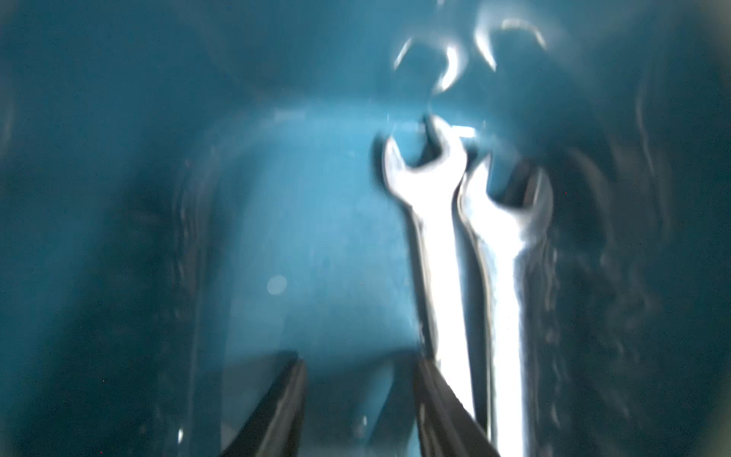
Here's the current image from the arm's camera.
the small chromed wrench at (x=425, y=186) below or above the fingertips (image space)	above
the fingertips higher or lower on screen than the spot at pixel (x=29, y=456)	higher
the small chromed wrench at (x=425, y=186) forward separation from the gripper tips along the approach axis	2.8 centimeters
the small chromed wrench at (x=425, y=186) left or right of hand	right
